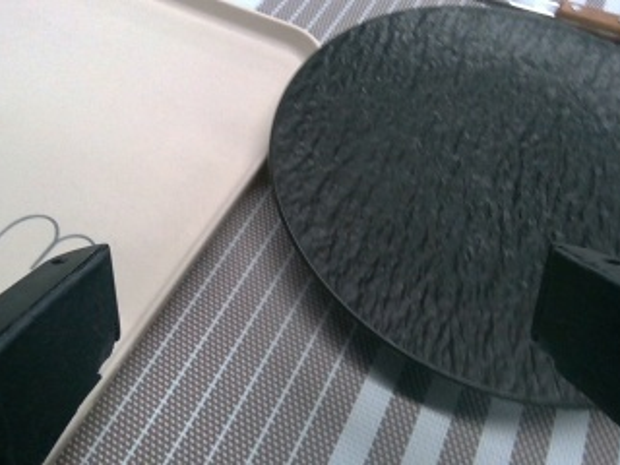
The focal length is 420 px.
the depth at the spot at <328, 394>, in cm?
The spot at <328, 394> sits about 16.1cm away.
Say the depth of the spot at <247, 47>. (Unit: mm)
Looks like 246mm.
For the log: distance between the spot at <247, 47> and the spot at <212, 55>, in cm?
About 2.1cm apart.
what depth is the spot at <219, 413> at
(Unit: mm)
I'd say 155mm.
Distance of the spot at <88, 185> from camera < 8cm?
No
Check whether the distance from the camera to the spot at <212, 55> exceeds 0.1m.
Yes
